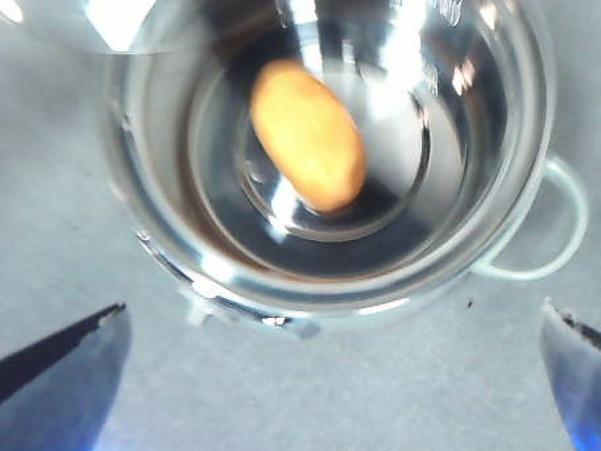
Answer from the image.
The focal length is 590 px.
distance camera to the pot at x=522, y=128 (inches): 12.1
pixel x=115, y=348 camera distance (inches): 4.3
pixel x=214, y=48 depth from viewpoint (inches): 15.6
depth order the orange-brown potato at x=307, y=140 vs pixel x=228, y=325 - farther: pixel x=228, y=325
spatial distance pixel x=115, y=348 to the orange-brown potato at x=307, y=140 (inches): 9.5
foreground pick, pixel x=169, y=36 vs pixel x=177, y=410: pixel x=169, y=36
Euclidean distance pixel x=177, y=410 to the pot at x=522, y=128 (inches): 11.7
